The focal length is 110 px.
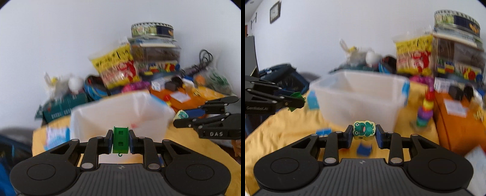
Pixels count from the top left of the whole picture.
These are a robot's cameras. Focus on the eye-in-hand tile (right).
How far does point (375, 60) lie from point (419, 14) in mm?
436

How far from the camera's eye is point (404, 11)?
51.3 centimetres

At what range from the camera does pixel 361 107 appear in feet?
0.875

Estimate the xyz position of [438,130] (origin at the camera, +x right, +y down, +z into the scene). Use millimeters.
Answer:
(254, 103, 313)

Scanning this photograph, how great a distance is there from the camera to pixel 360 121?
144 mm

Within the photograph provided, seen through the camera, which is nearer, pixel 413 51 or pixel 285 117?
pixel 285 117

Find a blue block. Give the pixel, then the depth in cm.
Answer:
(364, 149), 26.5 cm

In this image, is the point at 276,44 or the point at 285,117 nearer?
the point at 285,117

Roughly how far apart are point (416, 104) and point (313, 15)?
1.022 m

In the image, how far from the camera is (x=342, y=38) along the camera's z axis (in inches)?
30.17

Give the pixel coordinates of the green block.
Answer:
[297, 94]

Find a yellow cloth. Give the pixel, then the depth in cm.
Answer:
(282, 129), 31.7 cm

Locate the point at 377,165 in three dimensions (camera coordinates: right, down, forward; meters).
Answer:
(0.007, 0.034, 0.051)

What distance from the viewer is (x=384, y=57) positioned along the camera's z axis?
0.664m

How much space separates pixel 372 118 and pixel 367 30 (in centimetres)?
67.2

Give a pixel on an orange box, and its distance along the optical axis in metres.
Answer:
(459,120), 0.214 metres

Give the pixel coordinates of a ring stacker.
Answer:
(425, 111)

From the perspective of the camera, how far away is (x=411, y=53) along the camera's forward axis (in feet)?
1.754

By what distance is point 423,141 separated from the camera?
0.244ft

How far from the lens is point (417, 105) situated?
40.1 cm

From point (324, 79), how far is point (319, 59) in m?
0.672

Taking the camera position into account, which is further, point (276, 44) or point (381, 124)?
point (276, 44)

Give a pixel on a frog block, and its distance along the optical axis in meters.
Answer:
(364, 130), 0.136 meters
